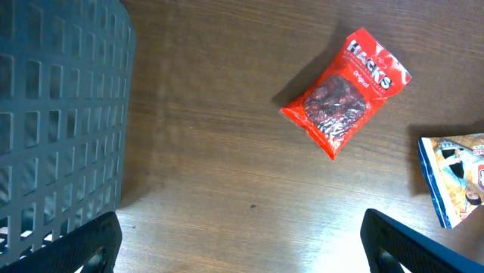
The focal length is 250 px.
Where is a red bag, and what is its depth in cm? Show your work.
Position in the image: (365, 76)
Endpoints: (308, 134), (387, 50)
Size in pixels = √((387 − 308)² + (134 − 50)²) = 115 px
Physical size ≈ 16.1 cm
Depth = focal length × physical size / size in pixels = 250 × 16.1 / 115 = 35.0 cm
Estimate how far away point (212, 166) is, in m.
0.40
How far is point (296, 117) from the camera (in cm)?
36.0
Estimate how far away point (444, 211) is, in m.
0.36
